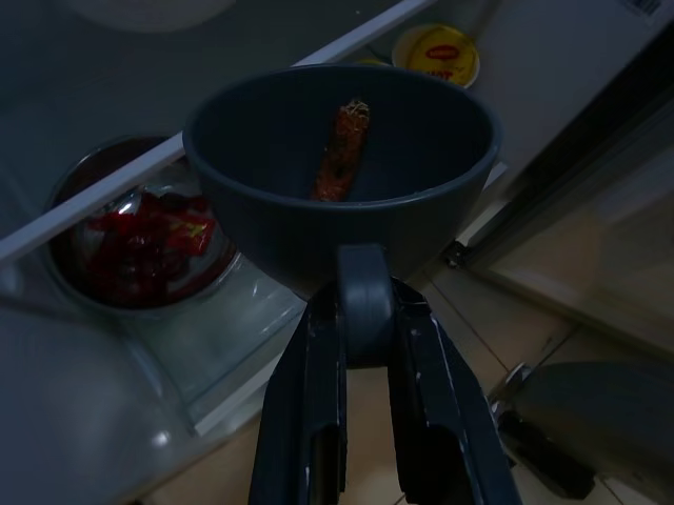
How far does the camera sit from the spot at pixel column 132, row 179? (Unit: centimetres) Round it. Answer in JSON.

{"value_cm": 21}

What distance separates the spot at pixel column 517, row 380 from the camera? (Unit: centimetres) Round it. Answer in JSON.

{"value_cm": 41}

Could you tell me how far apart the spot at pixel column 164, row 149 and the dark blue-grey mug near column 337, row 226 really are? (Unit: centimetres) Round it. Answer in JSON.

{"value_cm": 15}

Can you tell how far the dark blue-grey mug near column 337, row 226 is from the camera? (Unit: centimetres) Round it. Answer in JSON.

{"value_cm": 10}

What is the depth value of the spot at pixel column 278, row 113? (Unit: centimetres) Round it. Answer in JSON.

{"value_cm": 16}

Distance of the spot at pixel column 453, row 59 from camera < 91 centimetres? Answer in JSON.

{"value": true}

